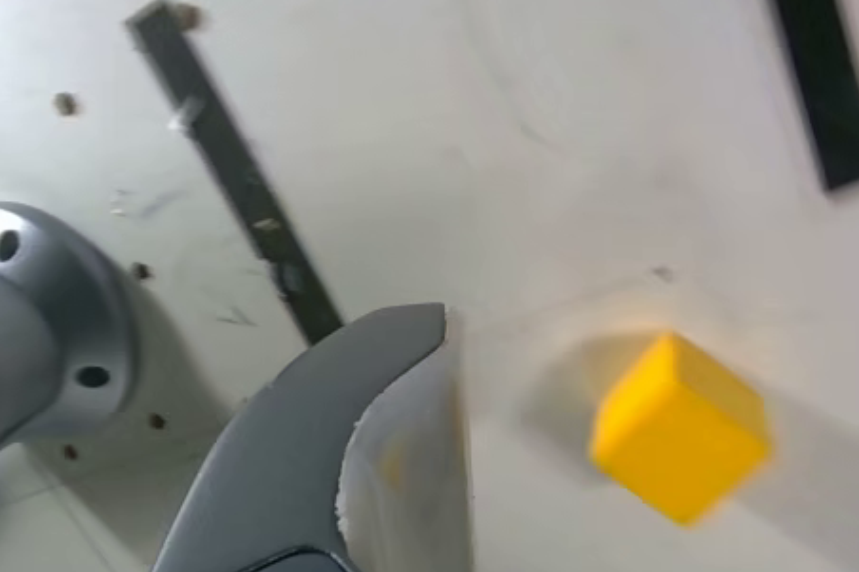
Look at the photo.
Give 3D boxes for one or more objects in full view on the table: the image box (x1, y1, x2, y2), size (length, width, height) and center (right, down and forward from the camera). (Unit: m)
1. yellow cube: [589, 334, 772, 524], [0.044, 0.044, 0.036], [0.084, 0.045, 0.244] m

